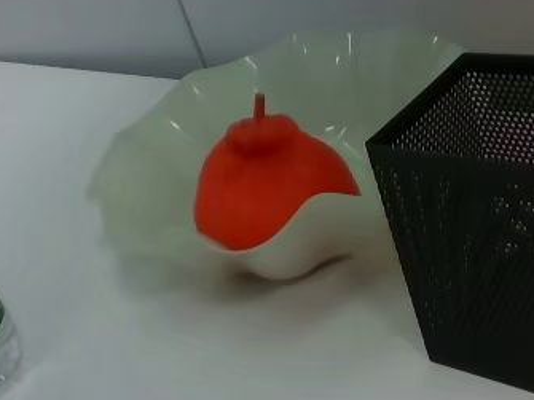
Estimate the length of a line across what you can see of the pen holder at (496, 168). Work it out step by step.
Real size ≈ 12.8 cm
Edges: (485, 377), (504, 56)
Apparent size = √((504 − 485)² + (377 − 56)²) = 322 px
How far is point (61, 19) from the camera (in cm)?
84.9
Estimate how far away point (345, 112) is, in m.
0.58
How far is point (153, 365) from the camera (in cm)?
46.8
